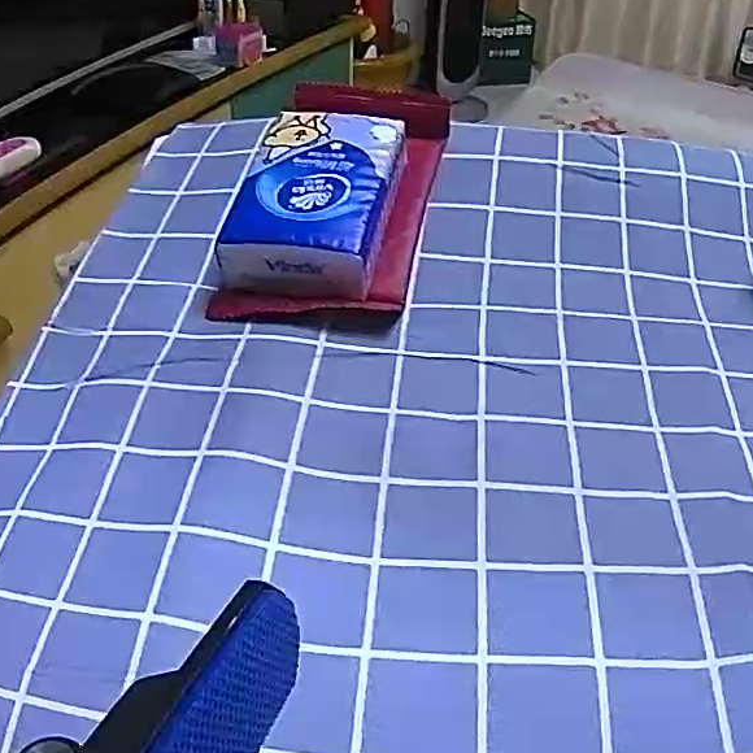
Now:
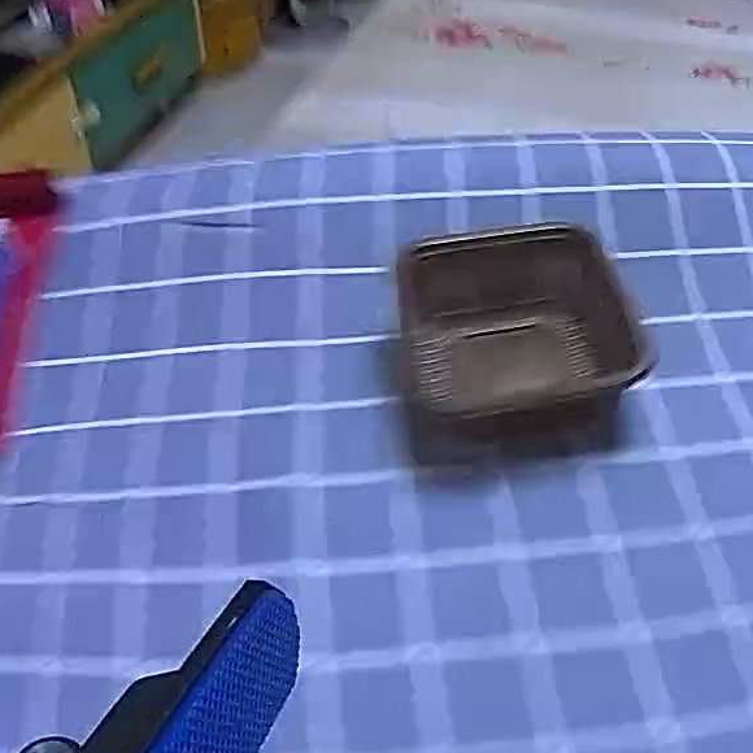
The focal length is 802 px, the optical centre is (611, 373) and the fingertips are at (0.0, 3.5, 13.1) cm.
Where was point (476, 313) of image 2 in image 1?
out of view
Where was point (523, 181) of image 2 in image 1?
out of view
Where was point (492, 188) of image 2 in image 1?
out of view
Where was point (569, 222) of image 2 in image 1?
out of view
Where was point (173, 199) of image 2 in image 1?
[542, 150]
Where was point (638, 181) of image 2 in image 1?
out of view
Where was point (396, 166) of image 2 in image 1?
[740, 164]
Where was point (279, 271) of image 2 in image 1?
[654, 223]
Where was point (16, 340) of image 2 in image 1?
[410, 228]
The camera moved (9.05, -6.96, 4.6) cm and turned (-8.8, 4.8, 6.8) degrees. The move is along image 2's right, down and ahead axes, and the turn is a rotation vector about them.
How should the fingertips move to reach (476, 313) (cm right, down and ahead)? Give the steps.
In image 1: out of view, so can't triangulate
Depth by eye: about 23.6 cm
Right of the camera = (x - centre x) * depth / focal length = (476 - 611) * 23.6 / 802 = -4.0 cm
Down from the camera = (y - centre y) * depth / focal length = (313 - 373) * 23.6 / 802 = -1.8 cm
Offset = (right, down, depth) - fingertips = (-4.0, -1.8, 23.6) - (0.0, 3.5, 13.1) = (-4.0, -5.3, 10.5) cm
Between the fingers? no
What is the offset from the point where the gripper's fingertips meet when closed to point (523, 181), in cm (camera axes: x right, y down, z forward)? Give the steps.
In image 1: out of view, so can't triangulate
Depth by eye: about 27.3 cm
Right of the camera: about -3.0 cm
Down from the camera: about -6.7 cm
Offset = (right, down, depth) - fingertips = (-3.0, -6.7, 27.3) - (0.0, 3.5, 13.1) = (-3.0, -10.2, 14.2) cm
Between the fingers? no
